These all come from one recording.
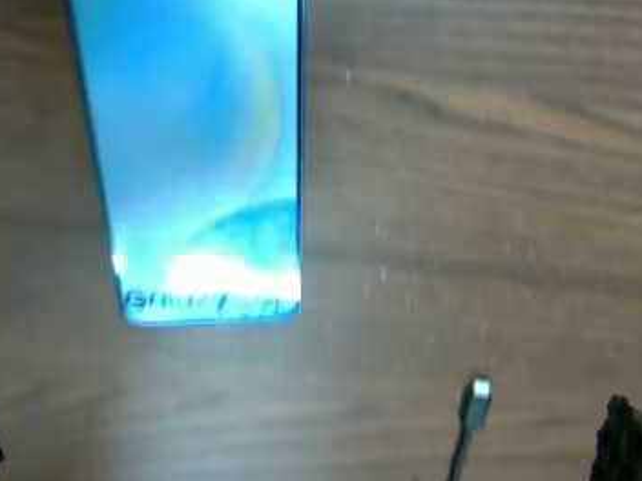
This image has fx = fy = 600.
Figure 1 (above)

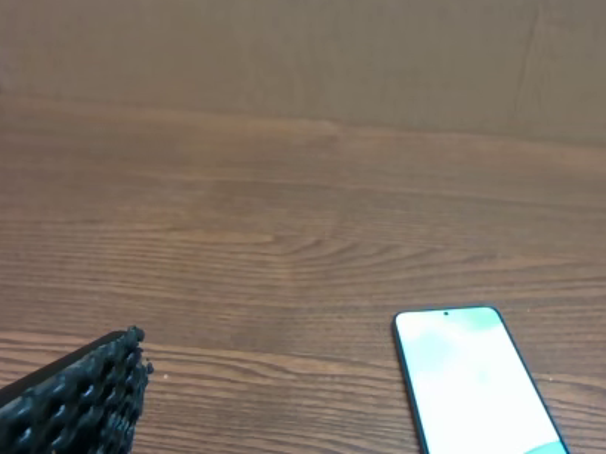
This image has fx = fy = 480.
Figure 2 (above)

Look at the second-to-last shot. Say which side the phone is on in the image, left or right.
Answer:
Left.
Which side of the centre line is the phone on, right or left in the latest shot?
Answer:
Right.
